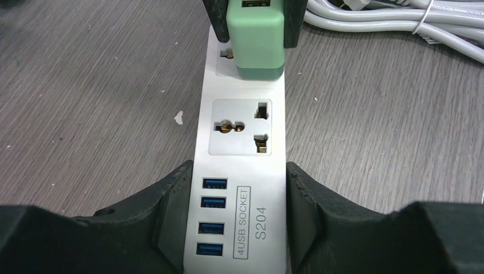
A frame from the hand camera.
Input: The white power strip at 236,225, the green plug at 254,15: which is nearer to the fingertips?
Output: white power strip
